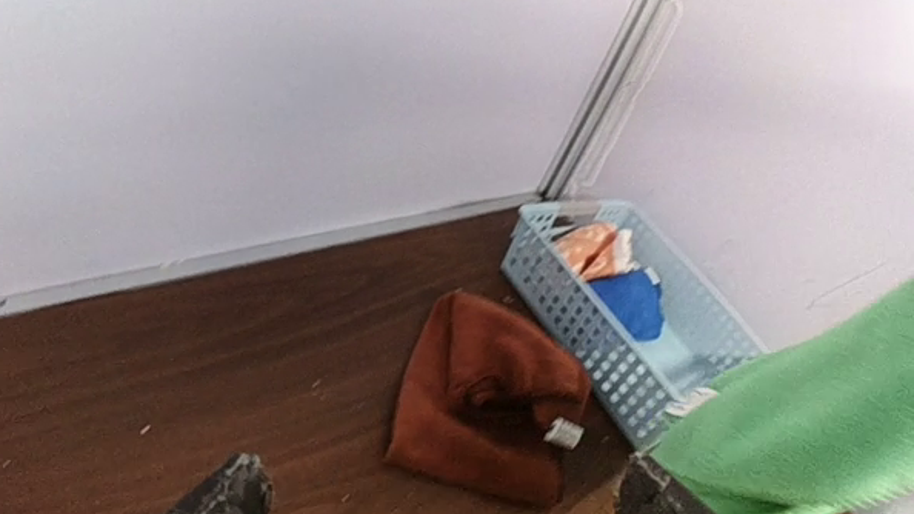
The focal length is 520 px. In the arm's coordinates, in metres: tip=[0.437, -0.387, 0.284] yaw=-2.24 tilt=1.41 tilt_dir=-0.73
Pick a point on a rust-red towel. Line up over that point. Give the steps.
Rust-red towel: pixel (483, 397)
Where the gripper would land: below the picture
Offset right in the picture ≈ 0.115 m
Offset up in the picture ≈ 0.207 m
Picture right, in the arm's axes = (cos(yaw), sin(yaw)) = (cos(-2.24), sin(-2.24)) = (-0.620, -0.784)
Picture up, in the arm's axes = (-sin(yaw), cos(yaw)) = (0.784, -0.620)
Move = offset right × picture right + offset up × picture up = 0.115 × (-0.620, -0.784) + 0.207 × (0.784, -0.620) = (0.091, -0.218) m
New position = tip + move = (0.437, -0.387) + (0.091, -0.218) = (0.528, -0.605) m
Length of the move = √(0.091² + (-0.218)²) = 0.236 m
Lined up before the move (within 0.02 m)? 0.236 ≥ 0.02, so no
